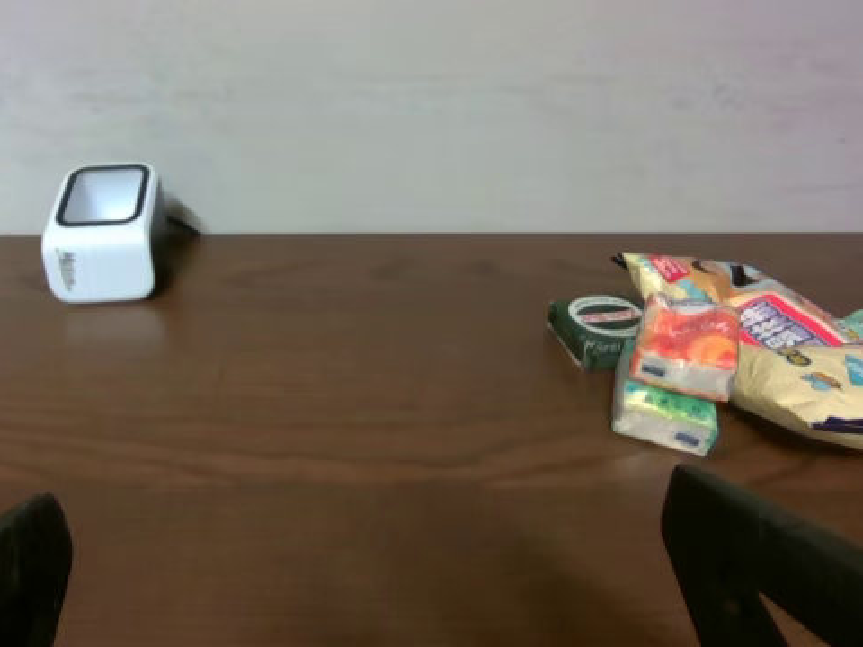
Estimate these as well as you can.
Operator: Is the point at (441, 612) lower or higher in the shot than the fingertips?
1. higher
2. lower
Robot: 2. lower
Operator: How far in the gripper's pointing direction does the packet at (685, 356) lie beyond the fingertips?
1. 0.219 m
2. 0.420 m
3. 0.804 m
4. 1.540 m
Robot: 1. 0.219 m
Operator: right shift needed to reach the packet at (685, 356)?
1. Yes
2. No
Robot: 1. Yes
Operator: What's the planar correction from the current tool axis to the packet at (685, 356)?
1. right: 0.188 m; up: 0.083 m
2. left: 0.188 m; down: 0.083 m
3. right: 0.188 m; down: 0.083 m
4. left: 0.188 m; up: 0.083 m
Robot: 3. right: 0.188 m; down: 0.083 m
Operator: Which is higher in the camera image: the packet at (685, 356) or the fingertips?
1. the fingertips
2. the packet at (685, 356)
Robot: 2. the packet at (685, 356)
